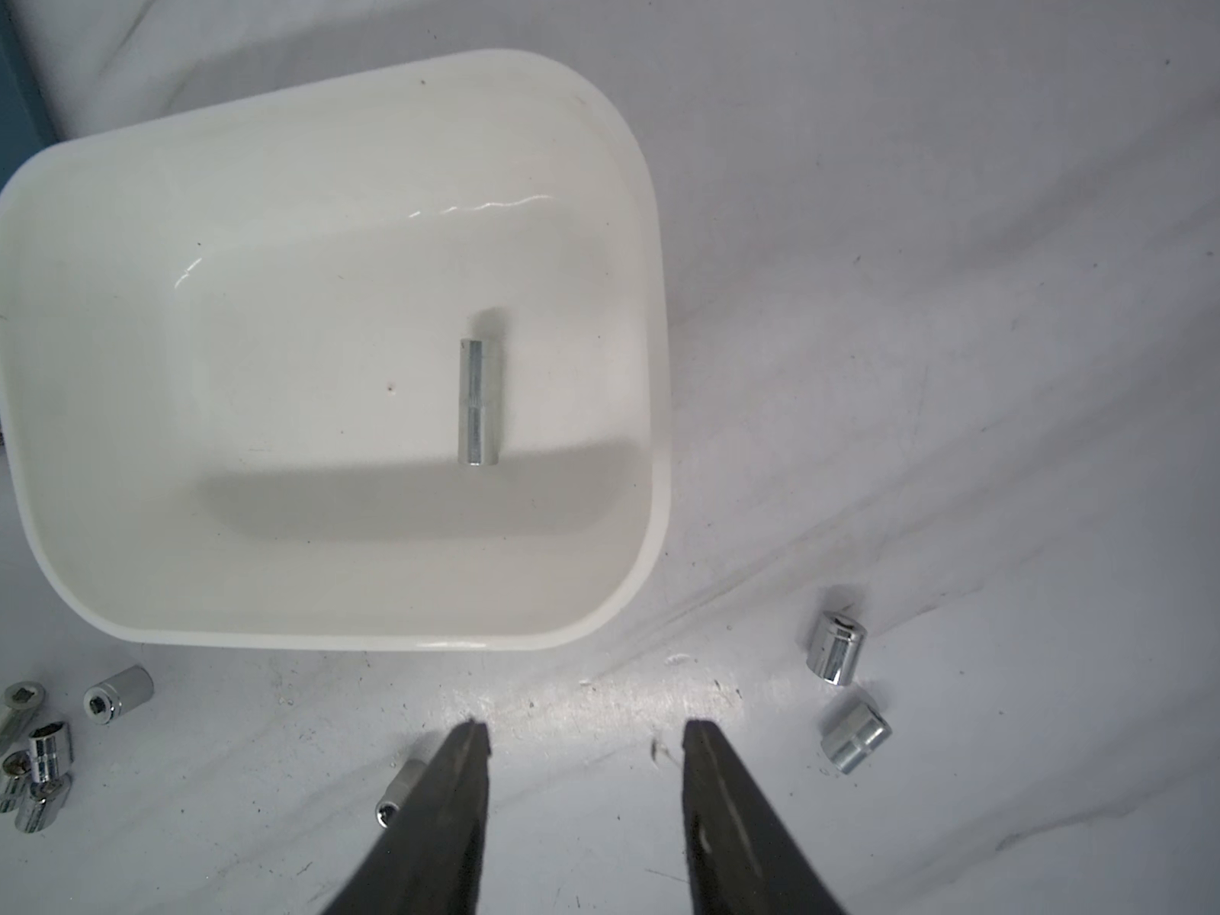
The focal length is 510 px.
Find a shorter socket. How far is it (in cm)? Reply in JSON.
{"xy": [124, 691], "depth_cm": 26.6}
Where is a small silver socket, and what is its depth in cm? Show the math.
Pixel: (52, 735)
Endpoints: (47, 723), (53, 780)
Size in the image = √((53 − 47)² + (780 − 723)²) = 57 px
Real size ≈ 3.1 cm
Distance from the camera = focal length × real size ÷ size in the image = 510 × 3.1 ÷ 57 = 27.7 cm
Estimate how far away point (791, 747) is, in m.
0.216
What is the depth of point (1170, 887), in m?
0.195
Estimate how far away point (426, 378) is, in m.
0.223
